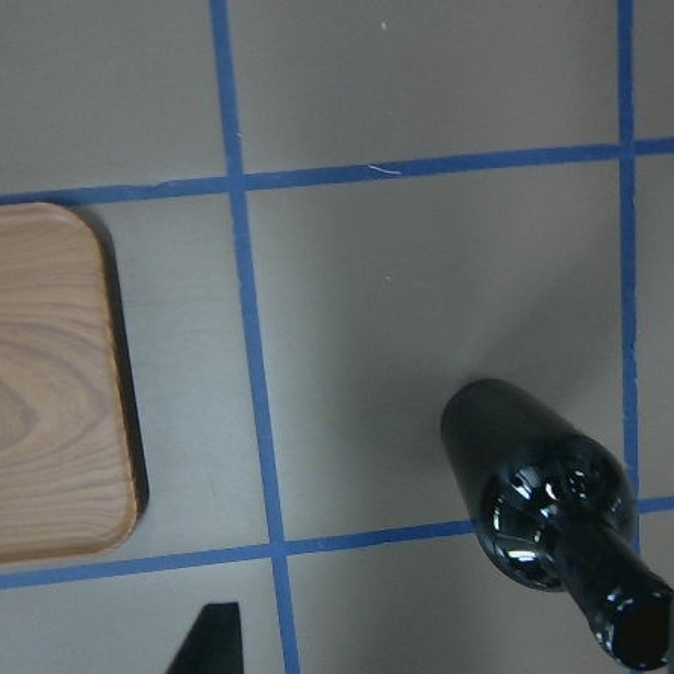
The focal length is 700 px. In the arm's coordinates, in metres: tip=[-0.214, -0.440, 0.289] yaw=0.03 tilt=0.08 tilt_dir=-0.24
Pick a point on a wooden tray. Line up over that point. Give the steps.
Wooden tray: at (26, 462)
Where the gripper would land: (385, 394)
Gap right in the picture ≈ -0.229 m
Gap up in the picture ≈ -0.035 m
Picture right, in the arm's axes = (cos(yaw), sin(yaw)) = (cos(0.03), sin(0.03)) = (1.000, 0.030)
Picture up, in the arm's axes = (-sin(yaw), cos(yaw)) = (-0.030, 1.000)
Move = gap right × picture right + gap up × picture up = -0.229 × (1.000, 0.030) + (-0.035) × (-0.030, 1.000) = (-0.228, -0.042) m
Goal = tip + move = (-0.214, -0.440) + (-0.228, -0.042) = (-0.442, -0.482) m
Distance to move = √((-0.228)² + (-0.042)²) = 0.232 m
Lined up before the move (within 0.02 m)? 0.232 ≥ 0.02, so no
